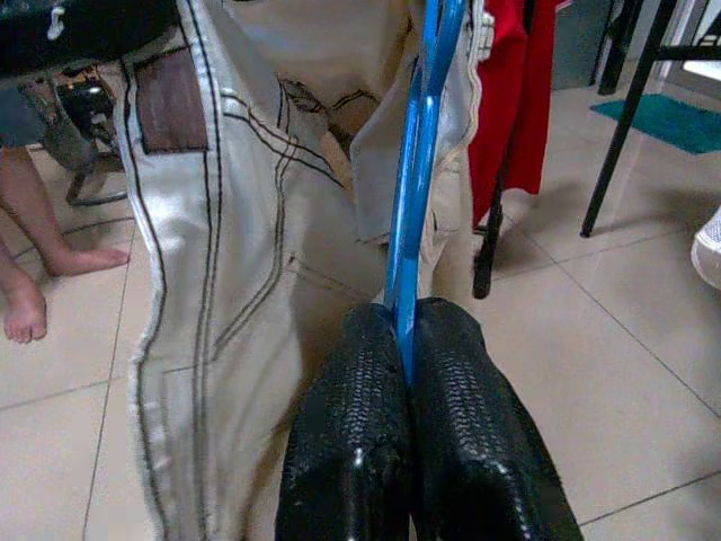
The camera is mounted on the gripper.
Please estimate how far the spot at column 404, row 437 lies from the spot at column 631, row 420. Measure in centimeters. No need to be exact. Format: JSON
Answer:
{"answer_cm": 96}
Please estimate how far the spot at column 623, row 516 lies from the spot at column 428, row 45. Measure in centimeters. No need to be exact. Format: JSON
Answer:
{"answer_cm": 88}
Please estimate how far the spot at column 392, row 360 lies from the spot at column 85, row 479. Measure in centimeters. No need to be exact. Format: JSON
Answer:
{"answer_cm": 104}
Tell me how far into the scene the spot at column 631, row 420 sits, measured from the camera. Measure in centimeters. No need to be exact. Format: JSON
Answer:
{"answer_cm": 83}
Is it more than 200 cm from the camera to the spot at column 601, row 317? Format: JSON
Answer:
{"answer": false}
how far away is the spot at column 85, row 479 from the camera in this shot
Measure in centimeters. No need to be exact. Format: JSON
Answer:
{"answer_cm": 86}
For this image, is the spot at column 428, row 45 less than 20 cm away from the camera? Format: JSON
Answer:
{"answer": true}
